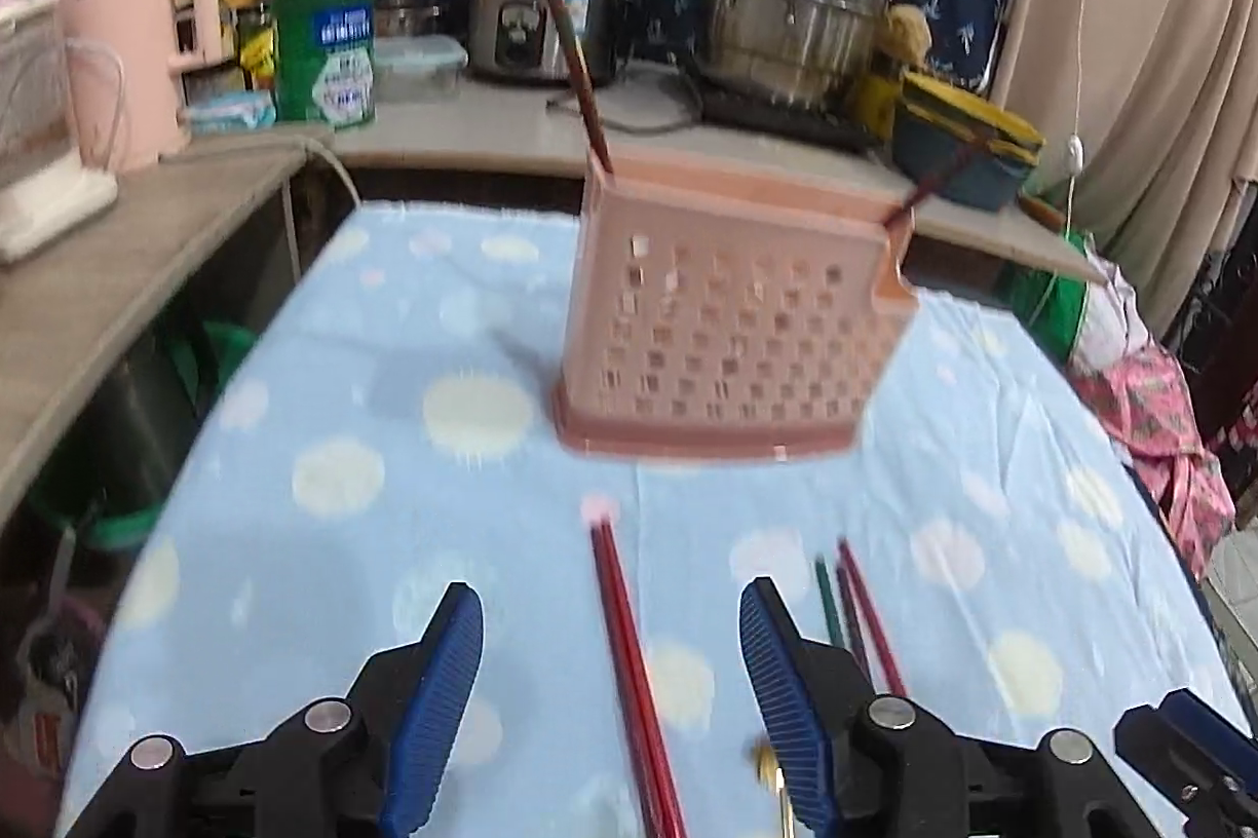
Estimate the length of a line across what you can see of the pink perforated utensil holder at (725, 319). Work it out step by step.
True size: about 15.9 cm
Edge pixels: (720, 460), (758, 170)
Apparent size = sqrt((758 - 720)^2 + (460 - 170)^2) = 292 px
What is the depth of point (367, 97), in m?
0.643
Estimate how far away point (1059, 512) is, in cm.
35.2
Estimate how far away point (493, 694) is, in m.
0.233
